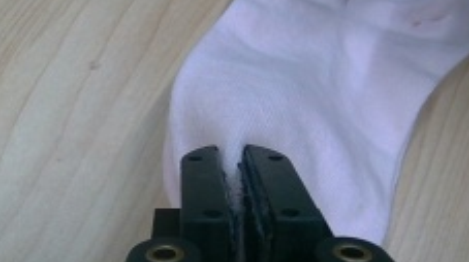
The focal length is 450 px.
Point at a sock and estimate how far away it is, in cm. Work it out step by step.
Pixel: (319, 69)
Opposite edges: (204, 39), (408, 138)
Size in pixels = sqrt((408 - 204)**2 + (138 - 39)**2) = 227 px
Physical size ~ 8.3 cm
Depth = focal length * physical size / size in pixels = 450 * 8.3 / 227 = 16.5 cm
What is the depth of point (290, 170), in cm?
10.0
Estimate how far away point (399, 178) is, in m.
0.157
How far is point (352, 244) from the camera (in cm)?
7.6
